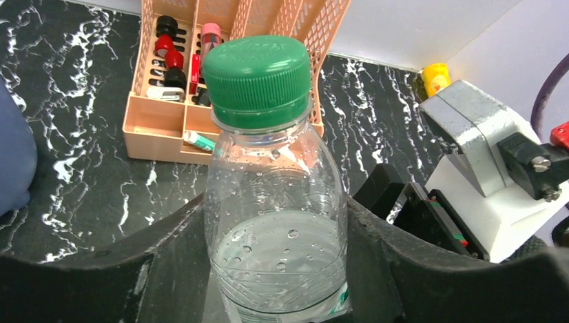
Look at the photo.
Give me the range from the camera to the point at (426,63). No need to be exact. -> 87 cm from the camera.
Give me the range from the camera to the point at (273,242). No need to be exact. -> 11 cm from the camera.
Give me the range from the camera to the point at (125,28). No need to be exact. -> 58 cm from the camera.
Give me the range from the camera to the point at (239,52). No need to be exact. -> 10 cm from the camera.
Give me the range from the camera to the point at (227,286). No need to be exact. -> 13 cm from the camera.
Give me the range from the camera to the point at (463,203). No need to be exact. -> 15 cm from the camera.
